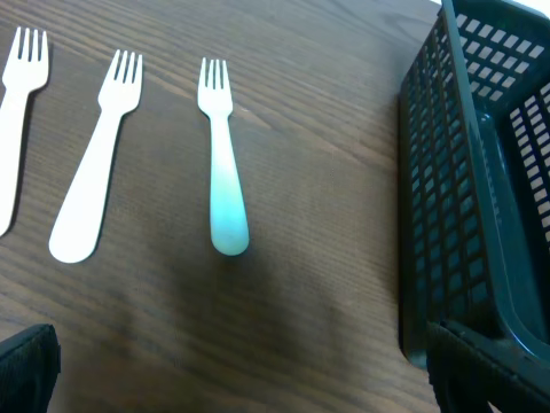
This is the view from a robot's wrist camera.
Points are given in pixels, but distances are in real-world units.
Q1. How far does pixel (99, 109) sit from pixel (62, 21)?
A1. Around 101 mm.

Q2. In this picture, how far from the camera is pixel (217, 150)?
A2. Around 252 mm.

Q3. depth of pixel (99, 109)
A3. Around 243 mm.

Q4. Compute the depth of pixel (62, 21) in camera coordinates.
A4. Around 280 mm.

Q5. How far is pixel (377, 396) from me, looking through this camera?
A5. Around 198 mm.

Q6. Which one is closer to the lens, pixel (186, 188) or pixel (282, 145), in this image?
A6. Pixel (186, 188).

Q7. How far is pixel (413, 56) from where the picture was taken?
A7. Around 414 mm.

